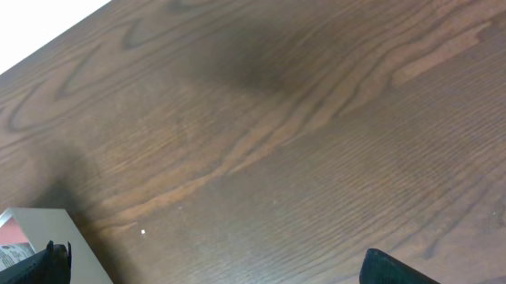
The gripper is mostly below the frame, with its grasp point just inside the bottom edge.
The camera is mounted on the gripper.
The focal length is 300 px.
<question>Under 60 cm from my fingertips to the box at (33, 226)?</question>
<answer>yep</answer>
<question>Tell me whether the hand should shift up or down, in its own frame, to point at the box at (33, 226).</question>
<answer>down</answer>
